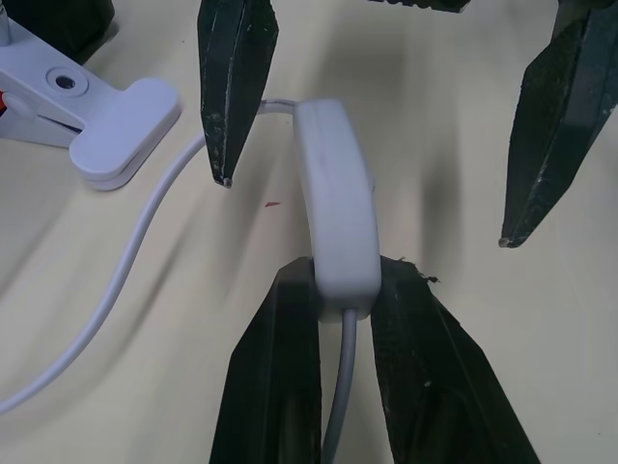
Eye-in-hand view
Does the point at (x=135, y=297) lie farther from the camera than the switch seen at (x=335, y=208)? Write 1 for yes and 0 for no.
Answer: 1
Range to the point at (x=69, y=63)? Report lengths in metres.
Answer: 0.184 metres
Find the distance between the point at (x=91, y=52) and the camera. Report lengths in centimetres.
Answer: 24.1 centimetres
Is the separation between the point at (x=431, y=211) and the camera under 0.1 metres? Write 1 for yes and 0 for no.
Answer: 0
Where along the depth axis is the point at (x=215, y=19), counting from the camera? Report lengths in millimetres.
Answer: 90 millimetres
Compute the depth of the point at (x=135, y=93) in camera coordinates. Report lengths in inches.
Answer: 7.7 inches
